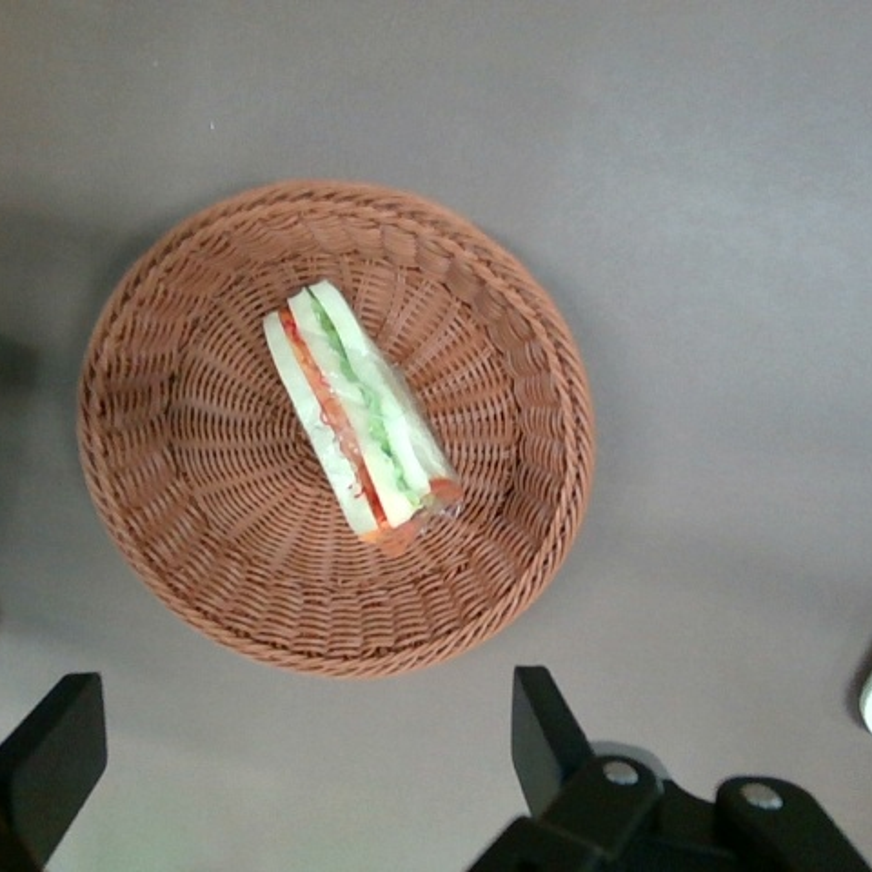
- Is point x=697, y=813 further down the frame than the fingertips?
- Yes.
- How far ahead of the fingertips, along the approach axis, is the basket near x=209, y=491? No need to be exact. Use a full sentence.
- Along the tool axis, the basket near x=209, y=491 sits beyond the tool tip by 29 centimeters.
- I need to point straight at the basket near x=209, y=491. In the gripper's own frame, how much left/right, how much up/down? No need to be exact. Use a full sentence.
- In the gripper frame, pointing the fingers straight at the basket near x=209, y=491 calls for a shift of 11 centimeters left and 3 centimeters down.
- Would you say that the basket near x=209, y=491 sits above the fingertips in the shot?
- Yes.
